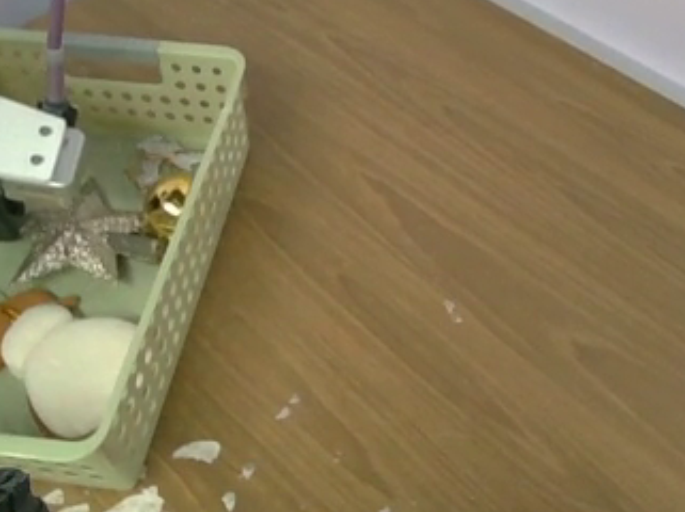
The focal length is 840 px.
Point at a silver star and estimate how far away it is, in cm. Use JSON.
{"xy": [71, 240], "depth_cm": 56.3}
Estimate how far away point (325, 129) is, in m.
0.634
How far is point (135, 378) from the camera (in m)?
0.431
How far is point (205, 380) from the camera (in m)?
0.508
